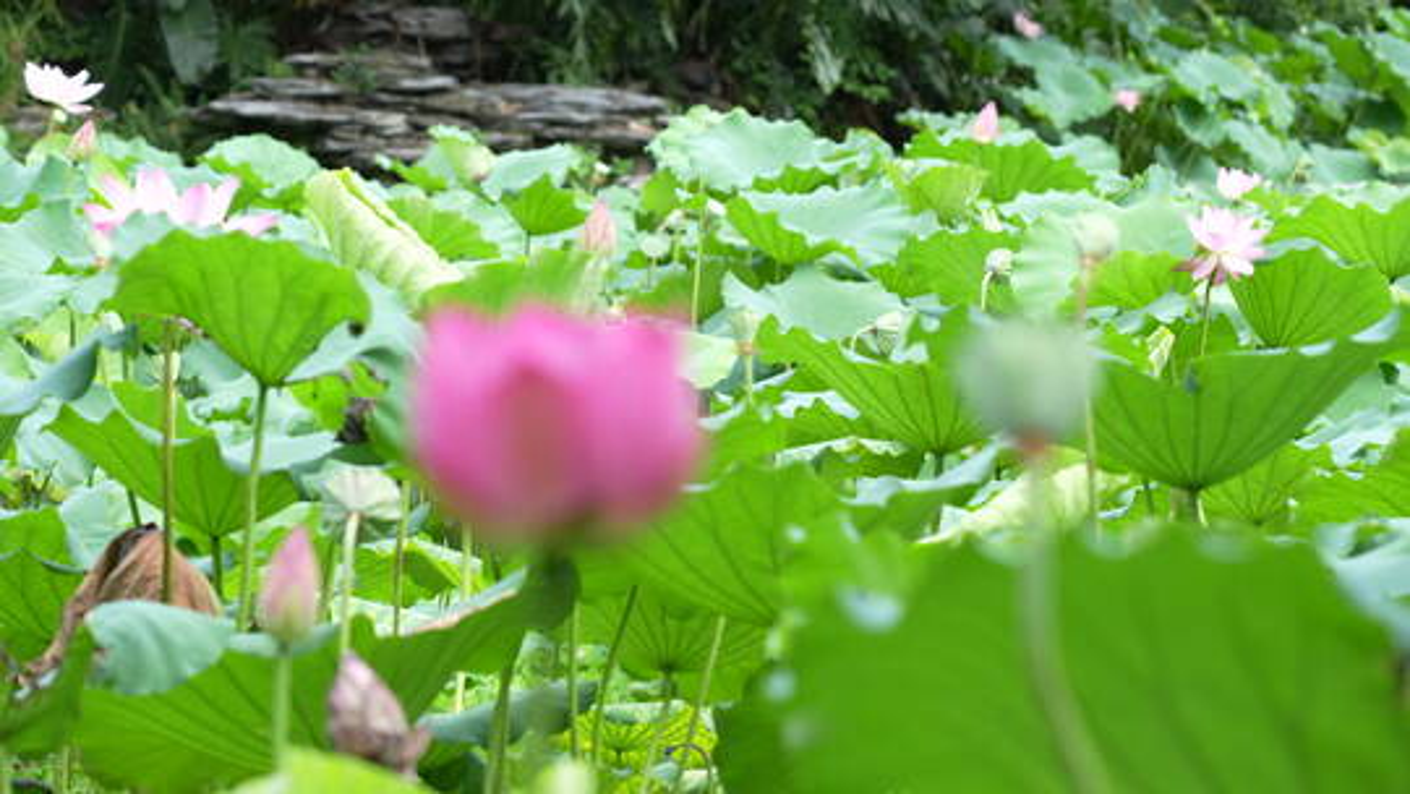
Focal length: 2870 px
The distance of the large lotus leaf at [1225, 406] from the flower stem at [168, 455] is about 4.4 ft.
